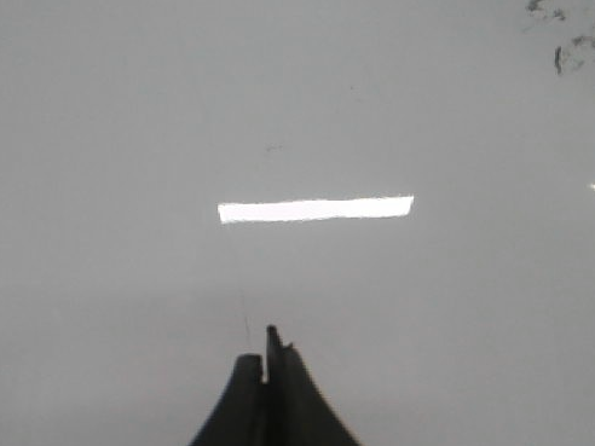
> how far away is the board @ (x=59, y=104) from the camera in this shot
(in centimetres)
31.5
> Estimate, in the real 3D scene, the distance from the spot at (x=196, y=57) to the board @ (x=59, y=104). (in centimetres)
7.8
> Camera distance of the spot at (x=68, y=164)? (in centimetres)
31.3
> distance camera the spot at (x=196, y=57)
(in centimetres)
32.2
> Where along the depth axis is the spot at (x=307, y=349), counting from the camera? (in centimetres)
30.4
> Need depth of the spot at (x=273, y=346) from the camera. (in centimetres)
30.3
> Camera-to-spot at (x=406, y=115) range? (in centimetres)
32.1
